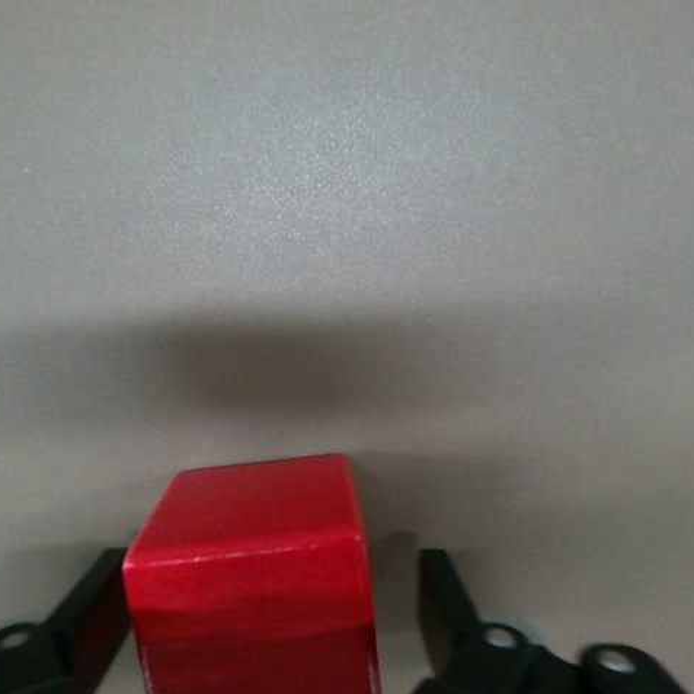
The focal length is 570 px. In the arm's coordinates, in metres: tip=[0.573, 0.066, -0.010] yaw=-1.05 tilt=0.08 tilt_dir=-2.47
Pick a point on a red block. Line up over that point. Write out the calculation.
Red block: pixel (249, 566)
Spot straight below the gripper: (276, 568)
Error right in the picture ~ -0.002 m
Error up in the picture ~ 0.027 m
Picture right, in the arm's axes = (cos(yaw), sin(yaw)) = (cos(-1.05), sin(-1.05)) = (0.498, -0.867)
Picture up, in the arm's axes = (-sin(yaw), cos(yaw)) = (0.867, 0.498)
Move = error right * picture right + error up * picture up = -0.002 * (0.498, -0.867) + 0.027 * (0.867, 0.498) = (0.022, 0.015) m
New position = tip + move = (0.573, 0.066) + (0.022, 0.015) = (0.595, 0.081) m
Length of the move = sqrt(0.022**2 + 0.015**2) = 0.027 m
Already lined up (within 0.02 m)? 0.027 >= 0.02, so no
